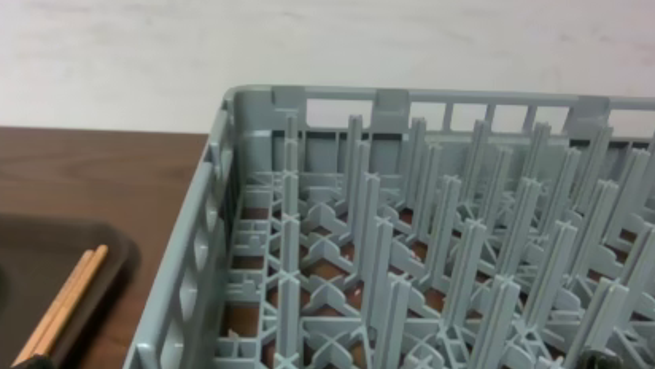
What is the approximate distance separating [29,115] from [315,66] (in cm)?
34.2

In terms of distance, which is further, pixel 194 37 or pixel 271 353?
pixel 194 37

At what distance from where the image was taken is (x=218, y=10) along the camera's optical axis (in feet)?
1.791

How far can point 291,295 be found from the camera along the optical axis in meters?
0.259

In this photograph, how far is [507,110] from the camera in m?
0.475

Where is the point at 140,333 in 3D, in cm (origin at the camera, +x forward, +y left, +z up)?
(20.1, 7.5, -6.0)

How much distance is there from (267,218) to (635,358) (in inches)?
11.18

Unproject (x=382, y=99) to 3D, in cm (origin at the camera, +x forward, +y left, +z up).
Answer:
(46.4, -4.8, 7.5)

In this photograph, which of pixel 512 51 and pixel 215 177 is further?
pixel 512 51

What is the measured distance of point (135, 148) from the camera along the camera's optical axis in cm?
57.0

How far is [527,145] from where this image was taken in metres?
0.446

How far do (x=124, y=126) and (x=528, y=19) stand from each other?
463mm

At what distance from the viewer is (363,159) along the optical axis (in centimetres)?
44.0

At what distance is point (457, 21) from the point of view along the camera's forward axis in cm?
55.4

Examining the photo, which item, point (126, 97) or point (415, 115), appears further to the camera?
point (126, 97)

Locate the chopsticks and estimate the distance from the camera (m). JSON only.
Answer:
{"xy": [64, 304], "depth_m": 0.329}

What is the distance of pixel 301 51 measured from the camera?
56.7cm

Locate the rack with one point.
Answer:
[469,293]

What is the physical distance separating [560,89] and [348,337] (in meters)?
0.415
